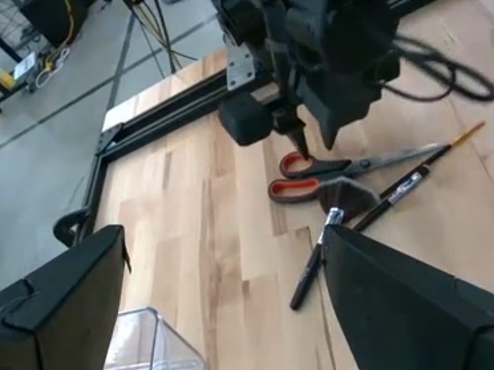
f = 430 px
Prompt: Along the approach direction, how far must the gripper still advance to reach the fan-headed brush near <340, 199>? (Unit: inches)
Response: 13.0 inches.

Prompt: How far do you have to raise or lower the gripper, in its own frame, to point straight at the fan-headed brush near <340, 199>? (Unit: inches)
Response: Down by 5.4 inches.

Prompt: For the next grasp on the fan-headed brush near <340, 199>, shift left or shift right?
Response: Right.

